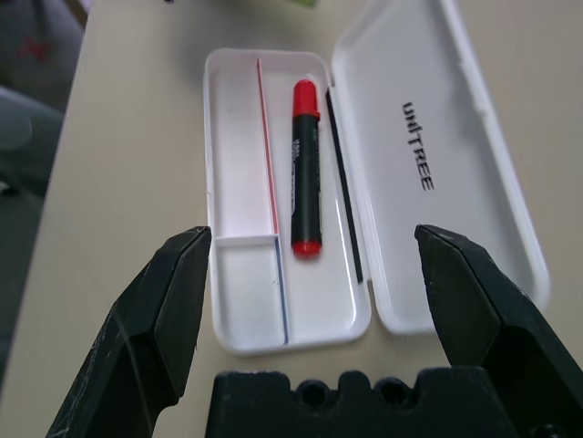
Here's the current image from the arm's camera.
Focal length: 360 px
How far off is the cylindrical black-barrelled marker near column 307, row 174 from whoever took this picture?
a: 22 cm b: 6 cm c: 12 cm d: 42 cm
a
